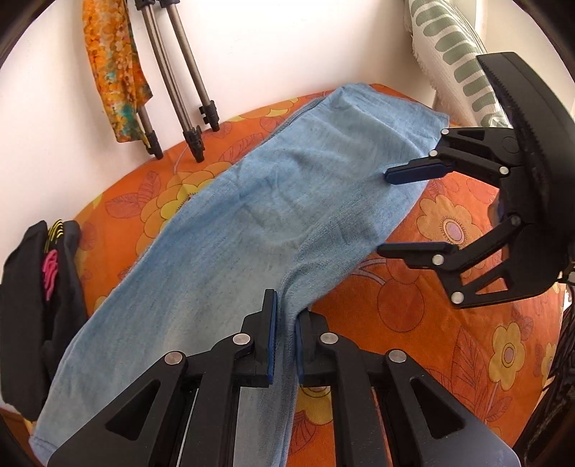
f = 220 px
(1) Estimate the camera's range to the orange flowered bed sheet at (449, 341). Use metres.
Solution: 0.133 metres or so.
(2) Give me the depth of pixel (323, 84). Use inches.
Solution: Somewhere near 15.7 inches.
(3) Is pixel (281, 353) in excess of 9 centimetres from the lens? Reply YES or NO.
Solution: YES.
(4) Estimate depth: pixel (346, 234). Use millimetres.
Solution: About 159 millimetres from the camera.
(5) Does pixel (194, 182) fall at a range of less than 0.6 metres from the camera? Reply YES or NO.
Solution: YES.
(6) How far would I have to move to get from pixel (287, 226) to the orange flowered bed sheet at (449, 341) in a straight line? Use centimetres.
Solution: Straight line: 18.2 centimetres.
